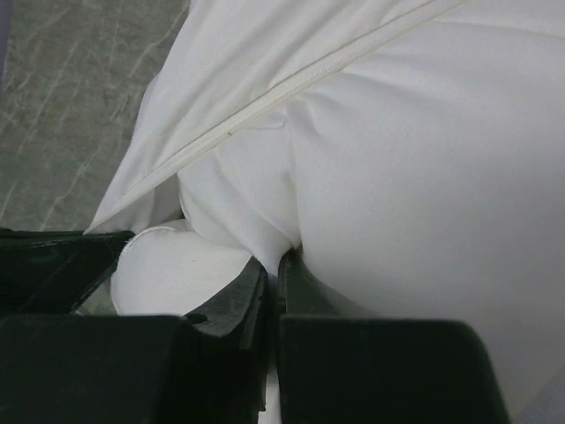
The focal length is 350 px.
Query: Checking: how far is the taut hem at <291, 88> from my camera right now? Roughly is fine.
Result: I'd say 13 cm.
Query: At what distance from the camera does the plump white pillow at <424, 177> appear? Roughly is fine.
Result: About 12 cm.
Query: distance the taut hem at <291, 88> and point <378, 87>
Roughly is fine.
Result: The distance is about 3 cm.
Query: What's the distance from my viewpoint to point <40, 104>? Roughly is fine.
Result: 44 cm or so.
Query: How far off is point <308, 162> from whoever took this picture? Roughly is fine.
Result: About 12 cm.
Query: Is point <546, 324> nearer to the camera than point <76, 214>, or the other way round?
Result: Point <546, 324>, it seems.
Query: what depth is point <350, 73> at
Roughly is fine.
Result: Around 13 cm.
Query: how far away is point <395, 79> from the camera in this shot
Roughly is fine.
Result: Estimated at 12 cm.
